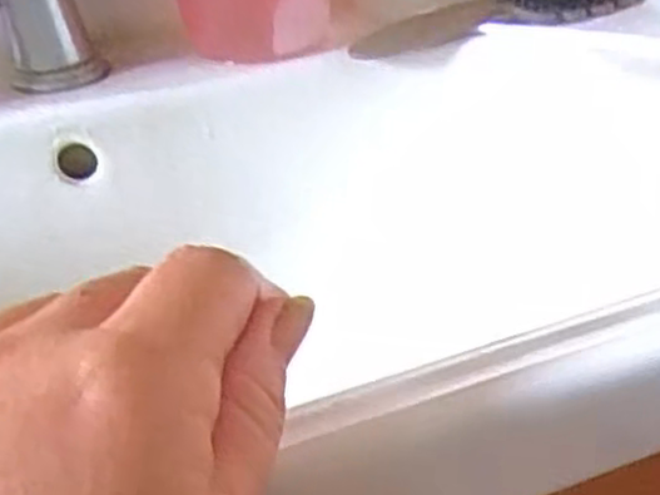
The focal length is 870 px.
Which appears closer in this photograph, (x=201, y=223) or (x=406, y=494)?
(x=406, y=494)

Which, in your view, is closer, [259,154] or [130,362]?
[130,362]

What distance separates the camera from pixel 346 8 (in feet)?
1.928

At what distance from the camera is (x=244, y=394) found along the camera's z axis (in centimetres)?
18.7

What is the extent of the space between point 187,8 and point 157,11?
0.181ft

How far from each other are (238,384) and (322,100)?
0.359 m

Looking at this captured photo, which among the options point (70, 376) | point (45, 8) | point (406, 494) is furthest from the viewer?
point (45, 8)

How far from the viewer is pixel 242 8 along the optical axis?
0.536 metres

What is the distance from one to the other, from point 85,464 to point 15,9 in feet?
1.389

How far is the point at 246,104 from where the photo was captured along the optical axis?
52.5cm

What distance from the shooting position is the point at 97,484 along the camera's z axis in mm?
153

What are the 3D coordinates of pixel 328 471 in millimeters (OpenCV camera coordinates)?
(0, 50, 195)

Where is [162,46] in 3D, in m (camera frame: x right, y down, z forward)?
(-0.099, -0.123, 0.595)

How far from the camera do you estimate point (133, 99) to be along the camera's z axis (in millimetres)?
512

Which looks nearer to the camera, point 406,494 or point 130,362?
point 130,362

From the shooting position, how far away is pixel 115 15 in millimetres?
575

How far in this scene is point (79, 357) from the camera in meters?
0.165

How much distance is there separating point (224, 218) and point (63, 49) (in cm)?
12.4

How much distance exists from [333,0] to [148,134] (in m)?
0.152

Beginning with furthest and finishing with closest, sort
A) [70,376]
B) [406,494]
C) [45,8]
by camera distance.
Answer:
[45,8] → [406,494] → [70,376]

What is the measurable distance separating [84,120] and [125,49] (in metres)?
0.094

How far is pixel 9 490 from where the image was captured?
0.153m

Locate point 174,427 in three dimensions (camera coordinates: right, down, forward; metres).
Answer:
(-0.027, 0.033, 0.164)
